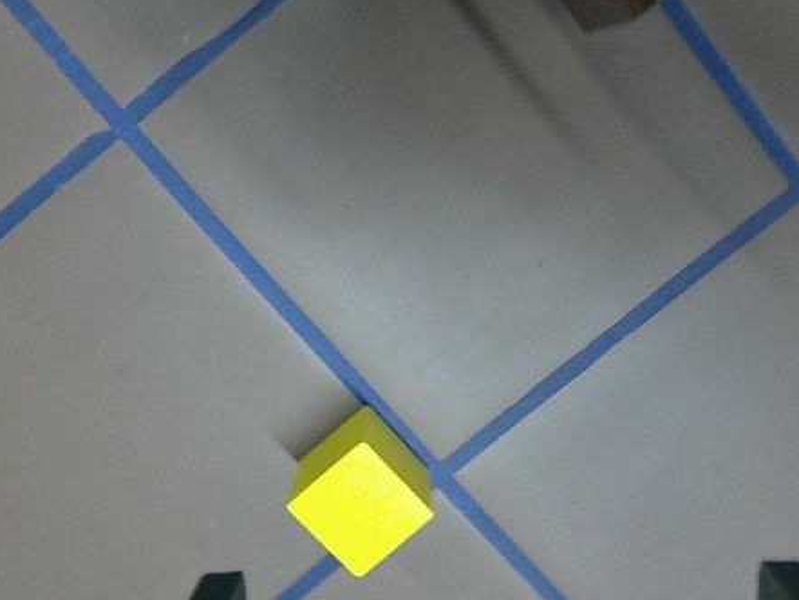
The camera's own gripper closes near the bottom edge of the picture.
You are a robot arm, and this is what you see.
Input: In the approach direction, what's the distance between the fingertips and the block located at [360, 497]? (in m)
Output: 0.224 m ahead.
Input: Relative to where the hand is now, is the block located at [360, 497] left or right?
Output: The answer is left.
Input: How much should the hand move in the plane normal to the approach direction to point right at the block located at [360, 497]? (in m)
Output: The gripper should go 0.047 m left and 0.067 m down.
